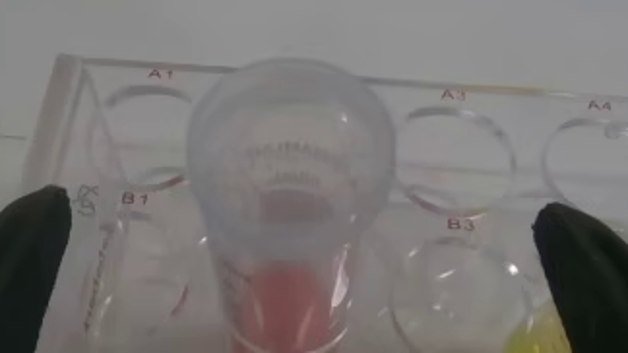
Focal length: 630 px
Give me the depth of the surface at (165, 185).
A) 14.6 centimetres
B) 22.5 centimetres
B
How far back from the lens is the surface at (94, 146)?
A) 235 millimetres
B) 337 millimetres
A
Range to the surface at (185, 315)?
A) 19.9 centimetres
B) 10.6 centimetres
A
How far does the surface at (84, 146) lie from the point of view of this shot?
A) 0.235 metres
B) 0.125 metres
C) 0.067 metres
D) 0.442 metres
A
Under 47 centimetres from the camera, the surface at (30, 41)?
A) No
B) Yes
B
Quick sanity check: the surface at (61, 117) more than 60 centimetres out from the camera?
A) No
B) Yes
A
